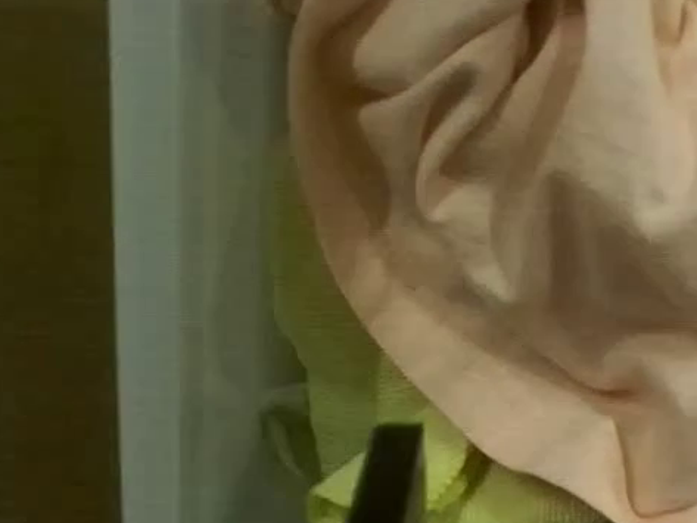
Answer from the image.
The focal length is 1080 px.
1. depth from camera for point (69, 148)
Around 339 mm
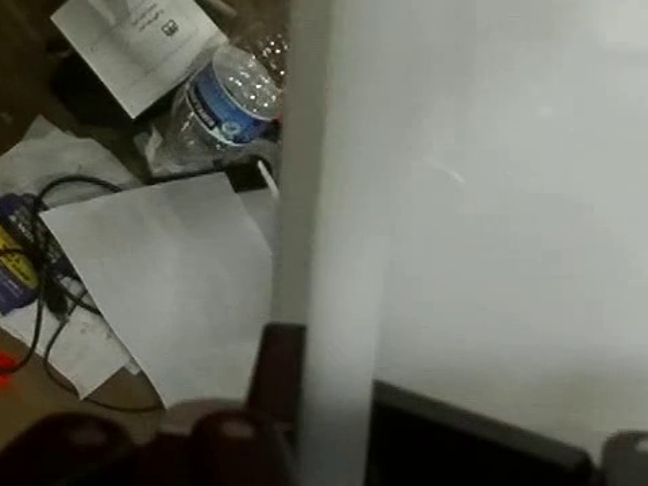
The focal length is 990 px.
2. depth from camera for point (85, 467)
Around 113 mm
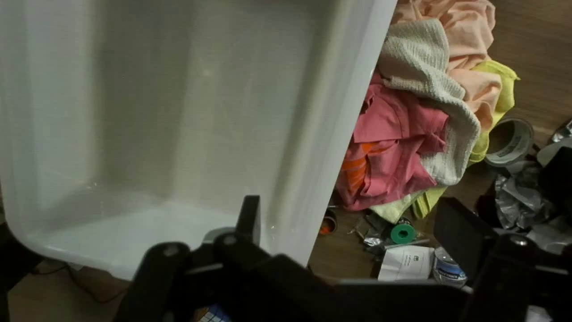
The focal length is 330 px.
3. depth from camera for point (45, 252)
Around 301 mm
